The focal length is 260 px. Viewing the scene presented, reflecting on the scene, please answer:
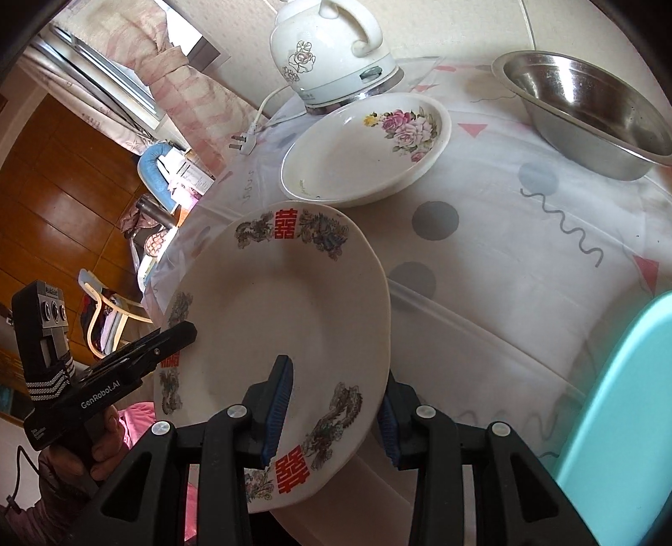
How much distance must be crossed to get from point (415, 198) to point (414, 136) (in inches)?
2.85

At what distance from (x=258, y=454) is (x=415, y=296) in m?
0.108

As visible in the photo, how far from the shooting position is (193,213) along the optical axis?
13.98 inches

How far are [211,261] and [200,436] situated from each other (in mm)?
161

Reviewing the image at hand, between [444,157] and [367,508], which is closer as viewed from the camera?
[367,508]

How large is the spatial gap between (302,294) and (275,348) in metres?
0.038

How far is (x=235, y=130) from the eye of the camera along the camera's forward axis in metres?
0.464

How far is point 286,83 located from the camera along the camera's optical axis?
48.0cm

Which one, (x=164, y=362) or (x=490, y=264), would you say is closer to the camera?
(x=490, y=264)

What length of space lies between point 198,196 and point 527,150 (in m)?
0.992

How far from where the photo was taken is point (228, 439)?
0.191ft

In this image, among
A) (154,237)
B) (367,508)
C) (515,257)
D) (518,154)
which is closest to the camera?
(367,508)

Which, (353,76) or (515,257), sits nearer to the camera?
(515,257)

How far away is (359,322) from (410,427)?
0.053 meters

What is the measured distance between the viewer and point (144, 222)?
172.2cm

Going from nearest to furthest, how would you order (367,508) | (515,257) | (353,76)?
(367,508) → (515,257) → (353,76)

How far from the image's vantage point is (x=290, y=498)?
77 mm

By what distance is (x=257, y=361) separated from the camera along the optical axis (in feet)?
0.511

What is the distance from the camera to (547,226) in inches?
4.42

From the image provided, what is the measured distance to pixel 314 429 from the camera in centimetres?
10.3

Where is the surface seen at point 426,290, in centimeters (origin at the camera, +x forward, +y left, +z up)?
(13.4, -4.9, -0.9)

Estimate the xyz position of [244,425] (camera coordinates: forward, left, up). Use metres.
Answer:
(0.067, 0.029, -0.047)

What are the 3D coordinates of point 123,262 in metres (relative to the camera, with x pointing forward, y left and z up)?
(2.252, 2.444, 0.176)
